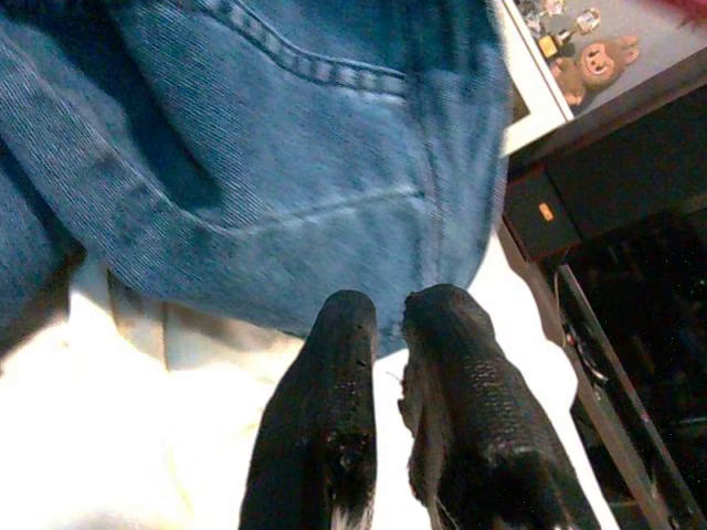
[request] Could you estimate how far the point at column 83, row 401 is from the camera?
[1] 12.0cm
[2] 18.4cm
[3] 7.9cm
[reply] [1]
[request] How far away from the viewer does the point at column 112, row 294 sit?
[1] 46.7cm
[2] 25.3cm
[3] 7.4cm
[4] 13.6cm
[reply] [4]
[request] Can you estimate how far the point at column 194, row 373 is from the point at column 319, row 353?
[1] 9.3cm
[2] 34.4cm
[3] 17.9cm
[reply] [1]
